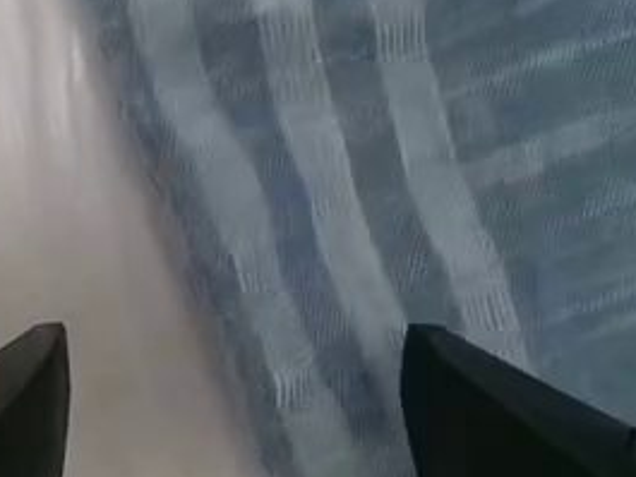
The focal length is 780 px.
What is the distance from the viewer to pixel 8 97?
0.358ft

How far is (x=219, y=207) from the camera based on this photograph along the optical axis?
113mm

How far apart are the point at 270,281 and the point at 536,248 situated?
0.04 m

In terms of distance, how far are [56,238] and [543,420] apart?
0.226ft

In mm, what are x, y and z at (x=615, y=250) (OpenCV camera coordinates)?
(43, 2, 125)

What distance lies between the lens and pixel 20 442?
7.5 centimetres

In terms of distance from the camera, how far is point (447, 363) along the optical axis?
0.314 feet

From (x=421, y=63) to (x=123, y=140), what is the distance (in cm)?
4.5

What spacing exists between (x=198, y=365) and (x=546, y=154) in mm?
60

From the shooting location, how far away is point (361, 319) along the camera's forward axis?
0.389 feet

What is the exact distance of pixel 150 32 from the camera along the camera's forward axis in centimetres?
11.0

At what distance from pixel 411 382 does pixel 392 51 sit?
0.05 metres

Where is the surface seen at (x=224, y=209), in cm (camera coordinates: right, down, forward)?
(-1.4, -0.4, 11.3)

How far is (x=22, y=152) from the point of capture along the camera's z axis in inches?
4.32

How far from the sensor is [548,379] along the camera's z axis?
0.412 feet

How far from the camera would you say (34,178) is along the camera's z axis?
11.0 centimetres

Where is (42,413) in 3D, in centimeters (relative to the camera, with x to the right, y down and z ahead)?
(-3.0, 2.0, 8.3)

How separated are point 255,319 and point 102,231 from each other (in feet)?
0.09
